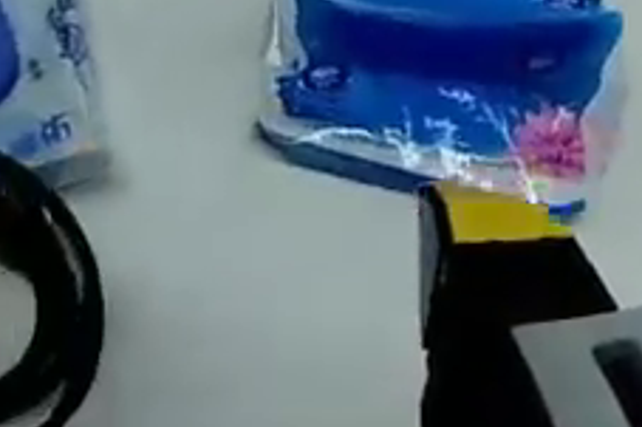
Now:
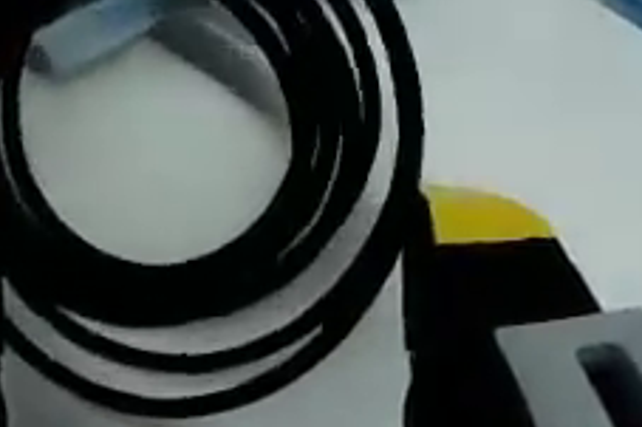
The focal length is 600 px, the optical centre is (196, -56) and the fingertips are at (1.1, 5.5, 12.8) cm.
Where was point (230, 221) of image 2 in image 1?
[11, 355]
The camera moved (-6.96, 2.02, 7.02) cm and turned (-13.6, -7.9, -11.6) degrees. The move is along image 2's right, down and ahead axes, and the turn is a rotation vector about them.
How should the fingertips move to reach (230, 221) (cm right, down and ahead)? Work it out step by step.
Match in image 1: (11, 355)
Lens distortion: too large to triangulate
Estimated depth ≈ 12.8 cm
Right of the camera ≈ 0.8 cm
Down from the camera ≈ 6.4 cm
Offset = (right, down, depth) − fingertips = (0.8, 6.4, 12.8) − (1.1, 5.5, 12.8) = (-0.3, 0.9, 0.0) cm
Between the fingers? yes
